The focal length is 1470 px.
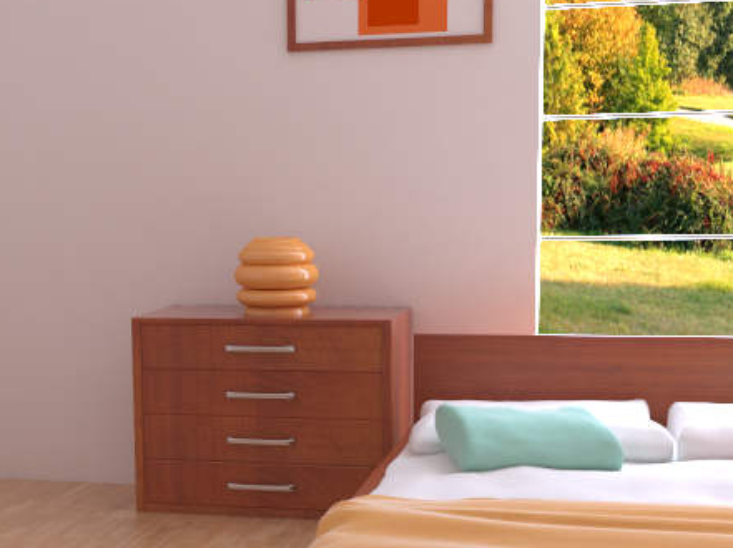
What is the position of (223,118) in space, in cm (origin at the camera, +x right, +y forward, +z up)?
(-47, 487, 51)

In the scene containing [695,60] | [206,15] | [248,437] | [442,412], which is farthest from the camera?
[695,60]

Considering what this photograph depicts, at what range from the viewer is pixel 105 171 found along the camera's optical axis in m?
4.95

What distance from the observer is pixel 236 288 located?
4907 mm

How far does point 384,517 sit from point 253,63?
2.18 meters

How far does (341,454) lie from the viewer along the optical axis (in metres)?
4.47

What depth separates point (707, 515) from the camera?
310 cm

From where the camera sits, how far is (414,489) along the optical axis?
3456 mm

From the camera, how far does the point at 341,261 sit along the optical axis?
4843 millimetres

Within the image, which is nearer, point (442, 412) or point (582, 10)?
point (442, 412)

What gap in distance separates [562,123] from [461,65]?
6.79 feet

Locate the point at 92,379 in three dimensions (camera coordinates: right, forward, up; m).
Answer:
(-0.94, 5.01, -0.36)

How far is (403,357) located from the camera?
4.65 metres

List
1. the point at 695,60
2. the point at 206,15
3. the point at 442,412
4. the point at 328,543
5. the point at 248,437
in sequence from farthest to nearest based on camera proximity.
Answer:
the point at 695,60 > the point at 206,15 > the point at 248,437 > the point at 442,412 > the point at 328,543

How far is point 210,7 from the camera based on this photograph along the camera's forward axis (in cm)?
486

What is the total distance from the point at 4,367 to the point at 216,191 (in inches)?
39.0

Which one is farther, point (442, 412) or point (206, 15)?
point (206, 15)

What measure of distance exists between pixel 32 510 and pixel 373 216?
1447 millimetres

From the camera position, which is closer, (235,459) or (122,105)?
(235,459)

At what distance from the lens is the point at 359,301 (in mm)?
4839

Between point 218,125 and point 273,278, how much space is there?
643 mm

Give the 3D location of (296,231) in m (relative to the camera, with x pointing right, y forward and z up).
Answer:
(-0.23, 4.86, 0.14)

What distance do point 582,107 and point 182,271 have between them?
8.09 feet
